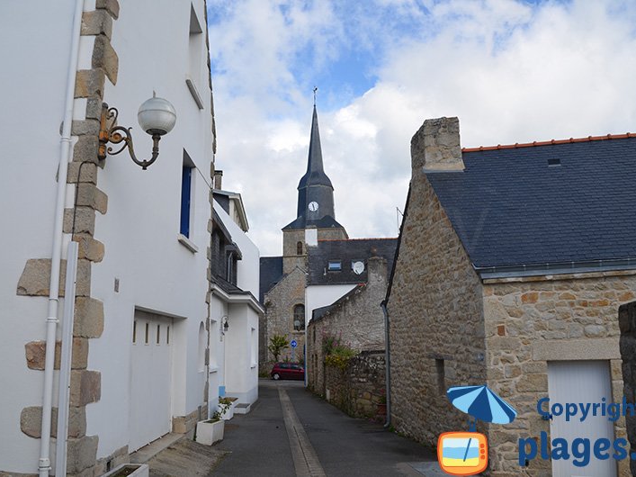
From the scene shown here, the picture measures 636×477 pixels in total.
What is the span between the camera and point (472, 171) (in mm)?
10831

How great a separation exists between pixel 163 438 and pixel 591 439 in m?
5.85

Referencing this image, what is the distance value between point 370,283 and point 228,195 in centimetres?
812

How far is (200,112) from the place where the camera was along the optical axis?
384 inches

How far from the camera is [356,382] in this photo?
16.4m

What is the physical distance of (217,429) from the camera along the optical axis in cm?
949

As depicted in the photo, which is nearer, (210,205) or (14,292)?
(14,292)

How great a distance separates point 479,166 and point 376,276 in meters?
17.0

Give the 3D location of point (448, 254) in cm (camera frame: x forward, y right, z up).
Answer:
(930, 208, -25)

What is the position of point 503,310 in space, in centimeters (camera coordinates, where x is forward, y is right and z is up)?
(790, 251, -98)

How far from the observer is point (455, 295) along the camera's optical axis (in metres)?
9.04

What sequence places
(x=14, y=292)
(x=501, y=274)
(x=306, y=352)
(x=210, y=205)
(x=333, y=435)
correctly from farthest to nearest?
1. (x=306, y=352)
2. (x=333, y=435)
3. (x=210, y=205)
4. (x=501, y=274)
5. (x=14, y=292)

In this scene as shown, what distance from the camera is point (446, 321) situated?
9.50 metres

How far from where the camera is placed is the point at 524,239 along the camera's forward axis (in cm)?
867

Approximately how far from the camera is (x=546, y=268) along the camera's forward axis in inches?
313

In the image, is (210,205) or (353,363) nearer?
(210,205)

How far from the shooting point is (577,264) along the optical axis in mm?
7936

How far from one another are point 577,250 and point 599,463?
9.47ft

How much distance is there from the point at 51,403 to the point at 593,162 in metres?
9.94

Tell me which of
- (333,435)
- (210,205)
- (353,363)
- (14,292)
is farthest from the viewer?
(353,363)

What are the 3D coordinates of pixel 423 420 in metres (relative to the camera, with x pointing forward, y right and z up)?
(10.79, 1.95, -3.38)

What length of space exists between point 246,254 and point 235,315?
959 cm
